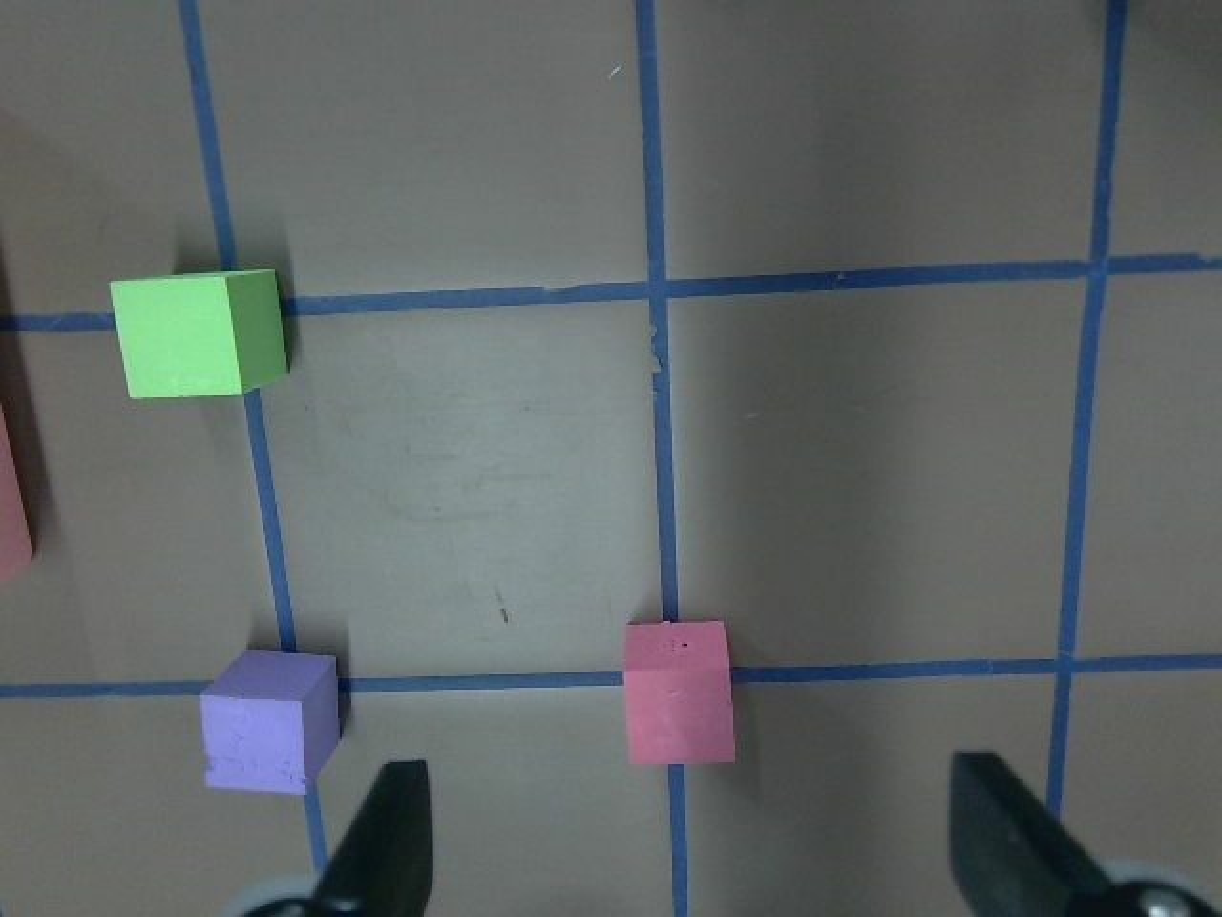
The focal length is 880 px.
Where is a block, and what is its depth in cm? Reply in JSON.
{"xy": [197, 333], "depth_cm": 46.6}
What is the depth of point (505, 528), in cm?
54.1
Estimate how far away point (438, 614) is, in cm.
55.6
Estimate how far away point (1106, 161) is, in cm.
47.3
